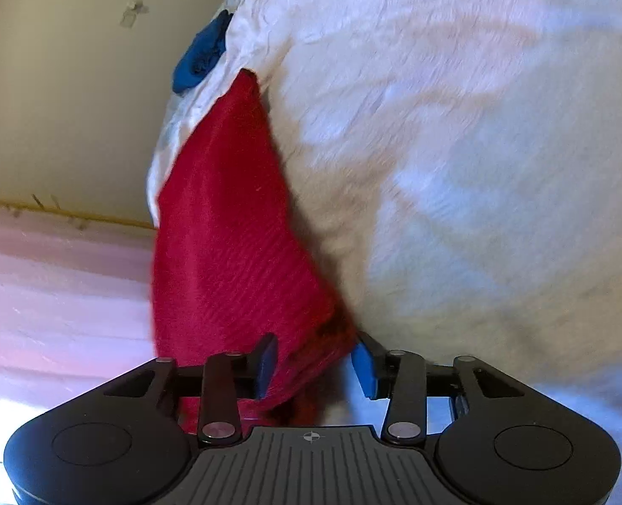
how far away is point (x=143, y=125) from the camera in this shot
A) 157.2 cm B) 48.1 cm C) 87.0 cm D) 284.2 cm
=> A
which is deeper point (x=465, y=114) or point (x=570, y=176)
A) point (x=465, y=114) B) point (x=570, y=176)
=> A
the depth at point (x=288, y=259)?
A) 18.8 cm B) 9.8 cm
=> A
